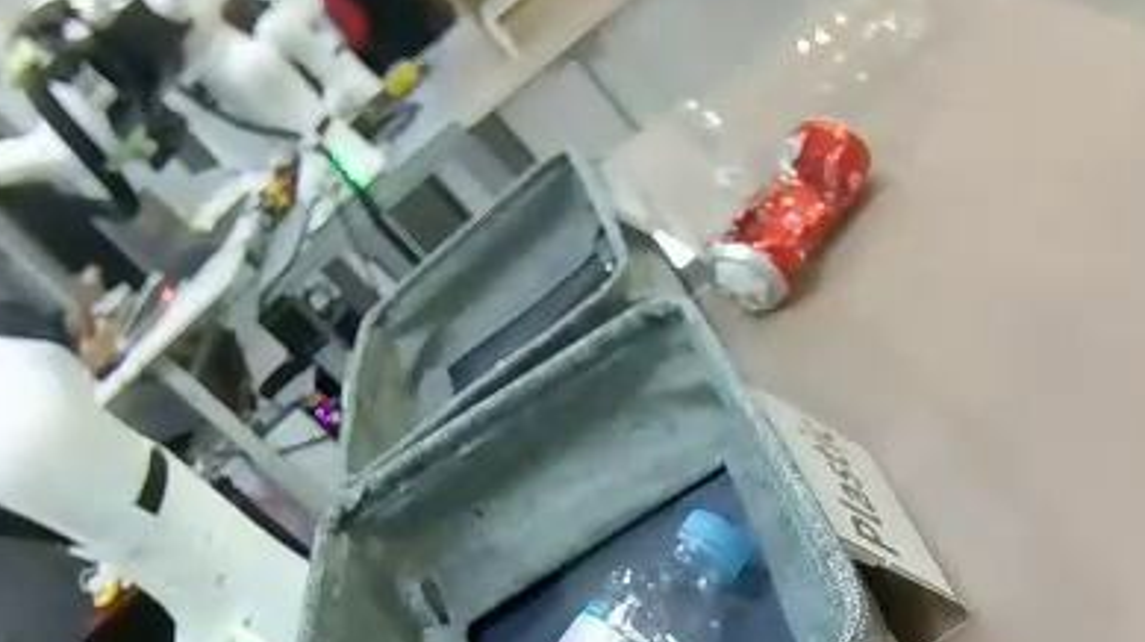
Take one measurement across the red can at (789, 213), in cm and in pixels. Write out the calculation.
True size ≈ 5.0 cm
Edge pixels: (760, 192), (829, 242)
Size in pixels = sqrt((829 - 760)^2 + (242 - 192)^2) = 85 px
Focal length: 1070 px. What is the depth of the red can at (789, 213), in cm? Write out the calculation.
Distance = focal length * true size / size in pixels = 1070 * 5.0 / 85 = 62.9 cm
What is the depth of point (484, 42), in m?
2.510
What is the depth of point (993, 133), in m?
0.562
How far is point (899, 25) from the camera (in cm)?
74.2
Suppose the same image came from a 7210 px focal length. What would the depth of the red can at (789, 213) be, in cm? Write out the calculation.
Distance = focal length * true size / size in pixels = 7210 * 5.0 / 85 = 424.1 cm
